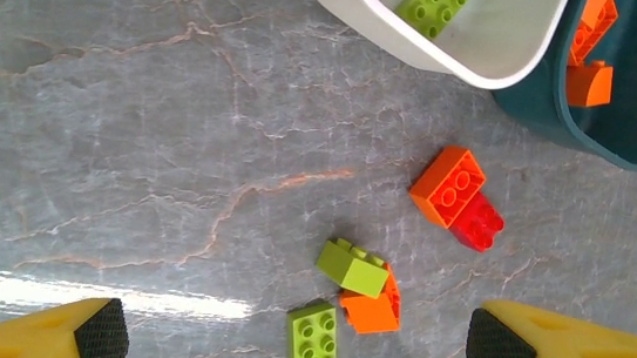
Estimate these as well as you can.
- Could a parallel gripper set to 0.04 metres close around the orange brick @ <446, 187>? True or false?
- false
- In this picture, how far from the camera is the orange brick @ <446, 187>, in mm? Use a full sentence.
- The z-distance from the camera to the orange brick @ <446, 187> is 314 millimetres.
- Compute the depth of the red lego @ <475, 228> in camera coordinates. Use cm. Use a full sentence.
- From where the picture was taken, the red lego @ <475, 228> is about 33.4 centimetres away.
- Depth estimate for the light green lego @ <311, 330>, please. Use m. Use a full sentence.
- From where the picture was taken, the light green lego @ <311, 330> is about 0.294 metres away.
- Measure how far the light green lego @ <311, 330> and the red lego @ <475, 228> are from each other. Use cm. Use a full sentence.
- Going straight from the light green lego @ <311, 330> to the red lego @ <475, 228> covers 14.0 centimetres.
